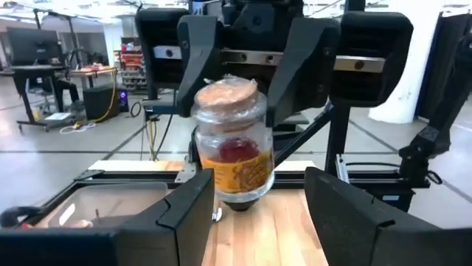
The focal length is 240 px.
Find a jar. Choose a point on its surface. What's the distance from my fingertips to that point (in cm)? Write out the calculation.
Where the fingertips would meet: pixel (260, 177), depth ~ 11.0 cm
Jar: pixel (233, 136), depth ~ 11.2 cm
Forward = object depth - fingertip depth = 11.2 - 11.0 = 0.2 cm
Right of the fingertips ~ -1.2 cm
Down from the fingertips ~ -1.9 cm
Distance = sqrt(forward**2 + right**2 + down**2) = sqrt(0.2**2 + (-1.2)**2 + (-1.9)**2) = 2.3 cm
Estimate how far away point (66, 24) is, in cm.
483.9
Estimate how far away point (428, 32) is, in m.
3.57
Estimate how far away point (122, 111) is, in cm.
521.0
